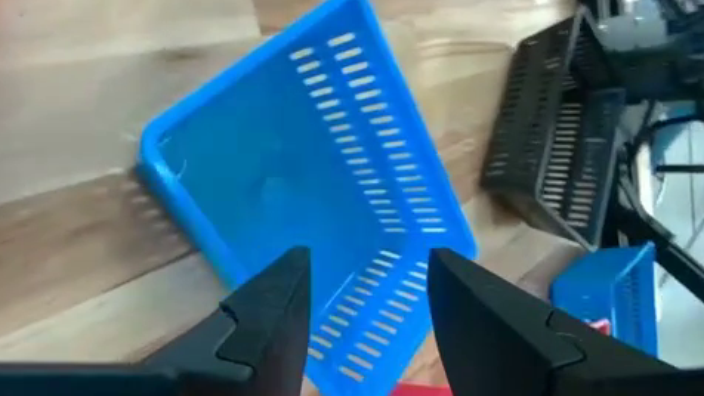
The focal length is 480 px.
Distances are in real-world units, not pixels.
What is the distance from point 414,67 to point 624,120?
294mm

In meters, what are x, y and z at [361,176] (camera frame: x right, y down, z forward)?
(0.005, -0.012, 0.267)

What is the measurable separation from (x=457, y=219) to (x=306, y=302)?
171 mm

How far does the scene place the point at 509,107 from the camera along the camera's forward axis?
371 millimetres

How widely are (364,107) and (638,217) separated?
0.401 metres

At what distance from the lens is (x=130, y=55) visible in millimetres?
188

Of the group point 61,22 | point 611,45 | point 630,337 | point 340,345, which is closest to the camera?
point 61,22

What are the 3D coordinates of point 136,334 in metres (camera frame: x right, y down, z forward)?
(-0.089, 0.057, 0.196)

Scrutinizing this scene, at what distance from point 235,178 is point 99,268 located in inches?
2.75

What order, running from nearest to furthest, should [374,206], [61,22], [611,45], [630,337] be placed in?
[61,22], [374,206], [611,45], [630,337]

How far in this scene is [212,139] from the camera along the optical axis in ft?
0.703

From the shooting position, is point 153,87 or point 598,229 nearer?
point 153,87

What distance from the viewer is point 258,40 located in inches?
9.01

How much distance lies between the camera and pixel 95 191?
18.2cm

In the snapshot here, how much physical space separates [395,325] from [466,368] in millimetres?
157

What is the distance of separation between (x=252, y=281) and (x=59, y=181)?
129 mm

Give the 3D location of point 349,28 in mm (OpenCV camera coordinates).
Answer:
(-1, -73, 204)

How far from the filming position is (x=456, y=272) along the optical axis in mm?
91

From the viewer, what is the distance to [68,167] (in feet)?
0.575

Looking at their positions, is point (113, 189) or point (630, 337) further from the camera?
point (630, 337)

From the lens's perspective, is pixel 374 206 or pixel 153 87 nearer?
pixel 153 87

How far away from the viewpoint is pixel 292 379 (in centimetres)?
8.1

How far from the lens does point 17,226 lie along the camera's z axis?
0.541 ft
